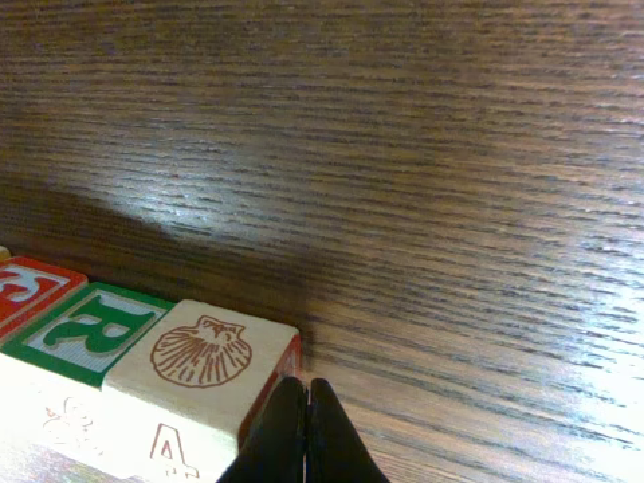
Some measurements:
Seen from the camera, which is farther off, pixel (519, 262) or pixel (54, 287)?

It would be pixel (54, 287).

Report the depth value at pixel (526, 87). (Unit: meters)

0.064 metres.

Is pixel (425, 98) less than 0.03 metres away from where the picture was taken? Yes or no?

No

what is distance of pixel (6, 368) to the camera
(Unit: meters)

The depth is 0.090 metres.

Estimate depth: pixel (413, 270). (Unit: meters)

Roughly 0.083 metres.

Can you estimate how far pixel (413, 270) is from pixel (6, 368)? (Unit: meters)

~0.088 metres

What's the camera depth reading for pixel (59, 259)? (Unit: meters)

Somewhere near 0.117 metres.

